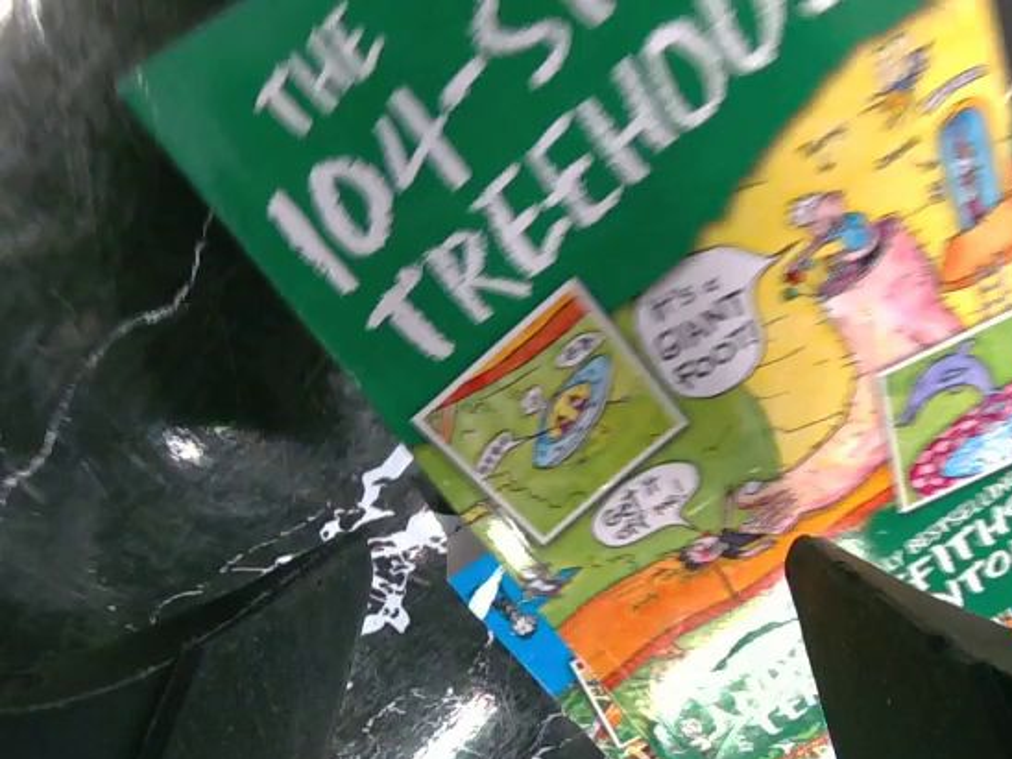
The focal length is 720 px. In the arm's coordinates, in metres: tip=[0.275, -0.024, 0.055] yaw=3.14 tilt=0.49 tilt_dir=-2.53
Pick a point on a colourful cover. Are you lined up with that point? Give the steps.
Colourful cover: pixel (684, 276)
Going straight down, the gripper lands at: (584, 543)
Gap right in the image ≈ 0.021 m
Gap up in the image ≈ 0.053 m
Image right, in the arm's axes = (cos(yaw), sin(yaw)) = (cos(3.14), sin(3.14)) = (-1.000, 0.002)
Image up, in the arm's axes = (-sin(yaw), cos(yaw)) = (-0.002, -1.000)
Move = gap right × image right + gap up × image up = 0.021 × (-1.000, 0.002) + 0.053 × (-0.002, -1.000) = (-0.021, -0.053) m
New position = tip + move = (0.275, -0.024) + (-0.021, -0.053) = (0.254, -0.077) m
Distance to move = √((-0.021)² + (-0.053)²) = 0.057 m
Lined up (within 0.02 m)? 0.057 ≥ 0.02, so no
